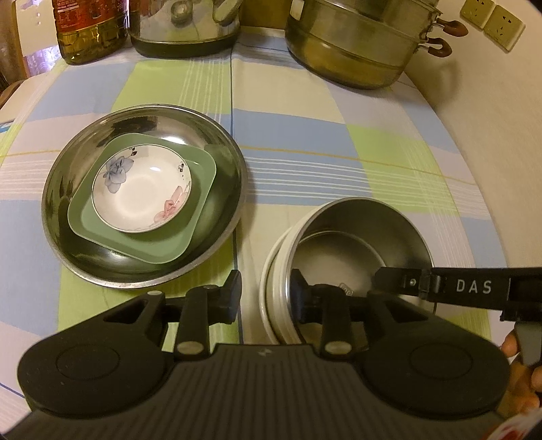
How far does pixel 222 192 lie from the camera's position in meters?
0.241

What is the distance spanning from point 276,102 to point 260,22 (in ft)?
1.084

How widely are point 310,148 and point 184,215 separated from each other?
18.0 centimetres

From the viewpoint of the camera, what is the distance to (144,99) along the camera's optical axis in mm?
311

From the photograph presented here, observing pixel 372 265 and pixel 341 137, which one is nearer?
pixel 372 265

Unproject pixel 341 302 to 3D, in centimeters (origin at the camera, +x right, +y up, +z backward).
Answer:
(2.9, -3.3, -8.7)

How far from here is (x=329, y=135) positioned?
332 mm

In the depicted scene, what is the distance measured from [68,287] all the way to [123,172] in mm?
134

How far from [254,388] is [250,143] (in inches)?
11.12

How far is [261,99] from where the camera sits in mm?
346

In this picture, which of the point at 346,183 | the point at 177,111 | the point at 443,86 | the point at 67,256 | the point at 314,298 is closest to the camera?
the point at 314,298

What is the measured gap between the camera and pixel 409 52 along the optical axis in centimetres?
33.1

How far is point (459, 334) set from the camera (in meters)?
0.053

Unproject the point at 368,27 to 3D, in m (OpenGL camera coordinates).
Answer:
(0.163, 0.294, -0.292)

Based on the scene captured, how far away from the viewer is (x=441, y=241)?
0.929 feet

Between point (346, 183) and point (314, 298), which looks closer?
point (314, 298)

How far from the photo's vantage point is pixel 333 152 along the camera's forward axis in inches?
12.48

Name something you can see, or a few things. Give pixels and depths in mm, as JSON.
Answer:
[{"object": "steel bowl", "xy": [362, 244], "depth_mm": 187}]
